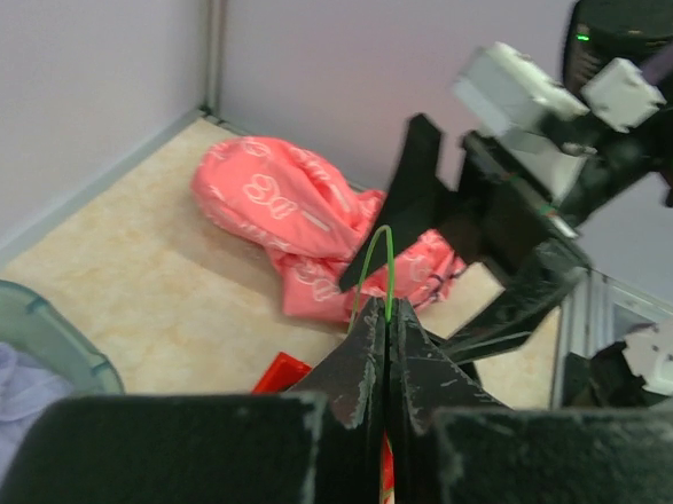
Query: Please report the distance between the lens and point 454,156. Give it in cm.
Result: 83 cm
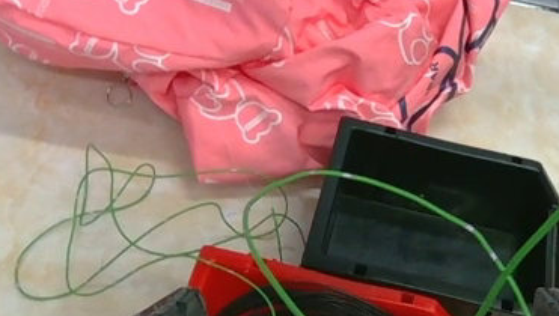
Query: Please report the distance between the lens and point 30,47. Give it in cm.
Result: 49 cm
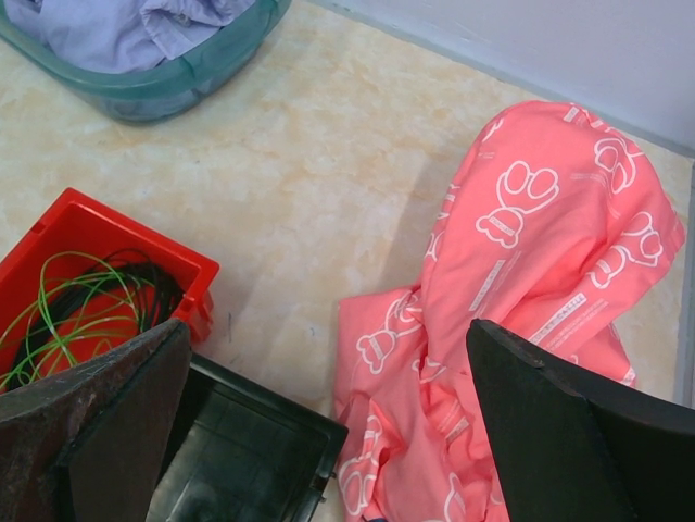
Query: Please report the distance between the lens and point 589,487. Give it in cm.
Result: 8 cm
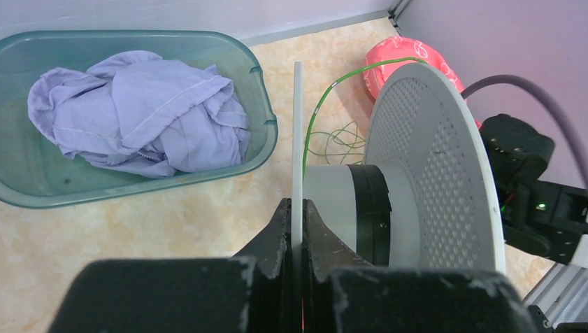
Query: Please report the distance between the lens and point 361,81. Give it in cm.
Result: 67 cm
